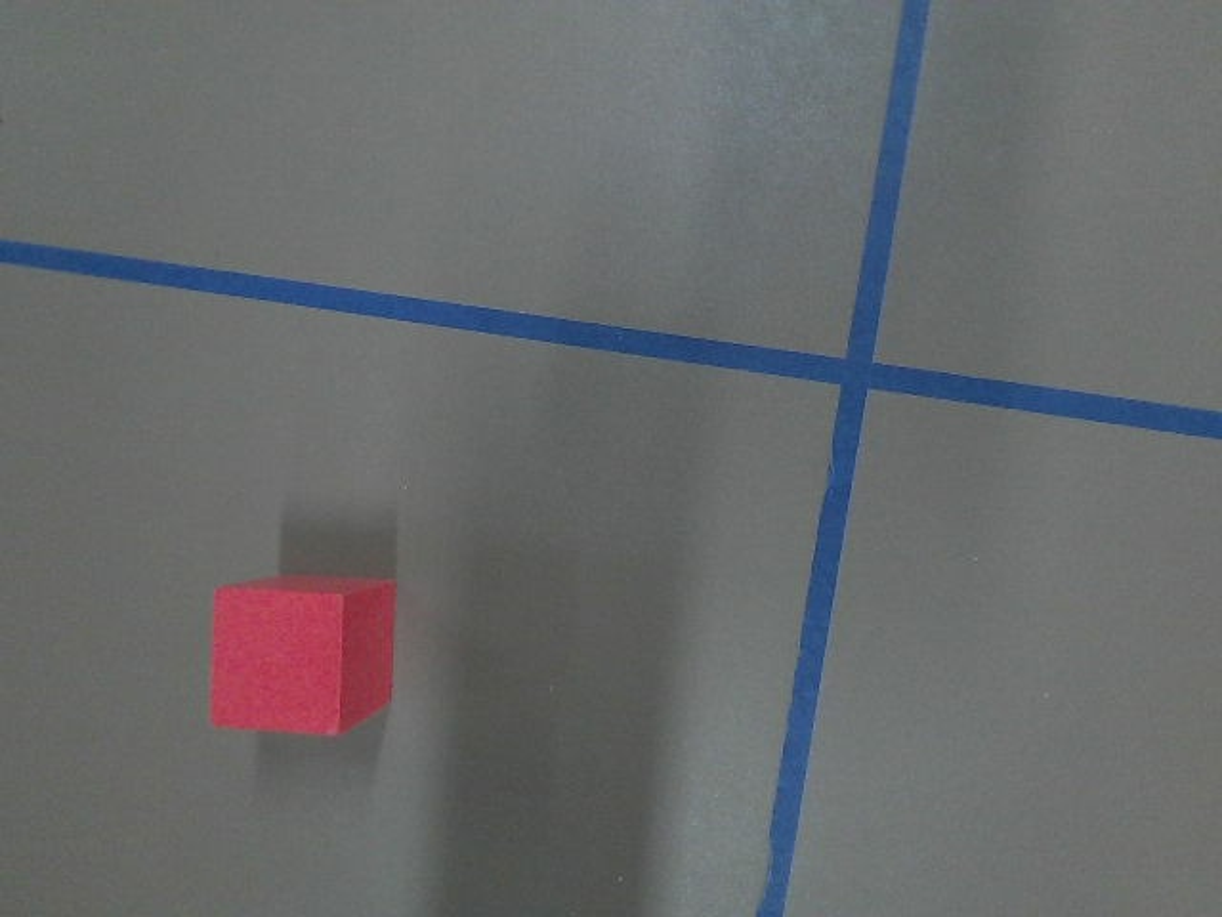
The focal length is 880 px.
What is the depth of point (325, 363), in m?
0.367
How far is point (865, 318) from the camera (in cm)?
34.1
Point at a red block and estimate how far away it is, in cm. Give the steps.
Pixel: (302, 644)
Opposite edges: (212, 651), (392, 658)
Size in pixels = √((392 - 212)² + (658 - 651)²) = 180 px
Real size ≈ 6.7 cm
Depth = focal length × real size / size in pixels = 880 × 6.7 / 180 = 32.8 cm
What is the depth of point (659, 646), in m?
0.349
